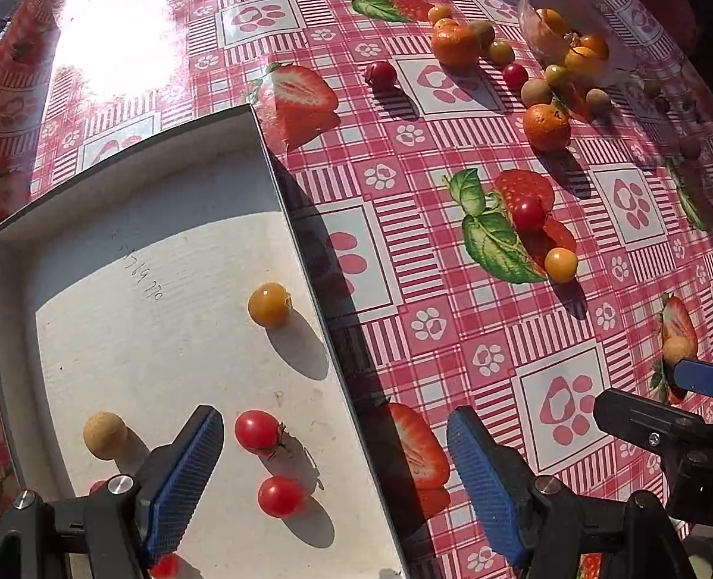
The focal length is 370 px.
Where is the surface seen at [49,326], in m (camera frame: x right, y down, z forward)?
(-0.201, 0.021, 0.179)

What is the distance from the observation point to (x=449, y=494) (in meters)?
0.179

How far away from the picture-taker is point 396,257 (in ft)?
0.683

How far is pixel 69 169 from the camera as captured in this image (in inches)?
8.31

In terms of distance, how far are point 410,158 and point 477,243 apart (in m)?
0.068

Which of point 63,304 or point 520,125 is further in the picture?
point 520,125

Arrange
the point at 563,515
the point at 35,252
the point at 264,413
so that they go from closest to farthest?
1. the point at 563,515
2. the point at 264,413
3. the point at 35,252

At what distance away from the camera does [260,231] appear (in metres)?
0.203

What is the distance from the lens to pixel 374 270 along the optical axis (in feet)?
0.676

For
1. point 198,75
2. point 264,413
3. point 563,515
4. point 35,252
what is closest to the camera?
point 563,515

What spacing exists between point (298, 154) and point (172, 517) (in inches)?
8.17

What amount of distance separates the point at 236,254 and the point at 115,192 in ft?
0.327

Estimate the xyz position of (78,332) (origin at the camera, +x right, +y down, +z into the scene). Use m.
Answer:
(-0.172, 0.024, 0.180)

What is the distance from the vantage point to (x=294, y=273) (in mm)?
199

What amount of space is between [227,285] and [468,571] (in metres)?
0.224

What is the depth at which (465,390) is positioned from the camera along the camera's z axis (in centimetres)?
19.3

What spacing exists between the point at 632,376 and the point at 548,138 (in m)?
0.176

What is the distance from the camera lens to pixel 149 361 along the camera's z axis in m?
0.180

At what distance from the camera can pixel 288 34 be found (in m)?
0.248

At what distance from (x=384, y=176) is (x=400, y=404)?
5.31 inches

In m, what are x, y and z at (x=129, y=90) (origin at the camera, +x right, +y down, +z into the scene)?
(-0.185, -0.171, 0.231)

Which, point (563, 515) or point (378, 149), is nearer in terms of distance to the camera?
point (563, 515)

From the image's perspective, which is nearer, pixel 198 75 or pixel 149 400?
pixel 149 400
